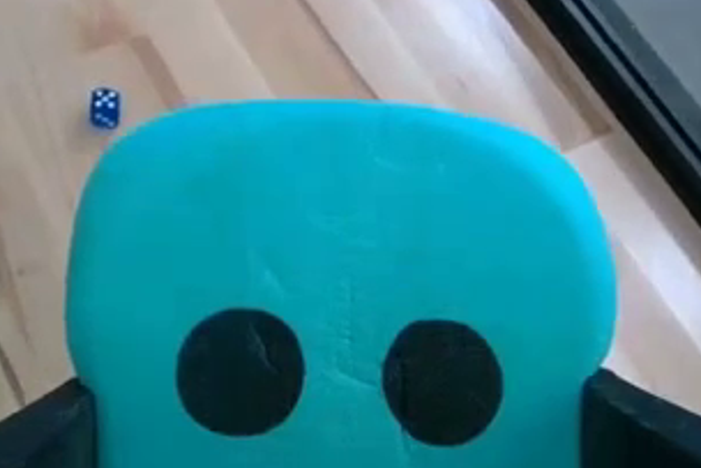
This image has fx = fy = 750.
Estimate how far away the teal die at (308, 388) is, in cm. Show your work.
Real size ≈ 6.6 cm
Edges: (83, 380), (579, 398)
Size in pixels = √((579 - 83)² + (398 - 380)²) = 496 px
Distance from the camera = focal length × real size / size in pixels = 750 × 6.6 / 496 = 10.0 cm
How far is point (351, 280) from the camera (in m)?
0.102
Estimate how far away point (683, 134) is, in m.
0.418
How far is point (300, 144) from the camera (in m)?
0.103
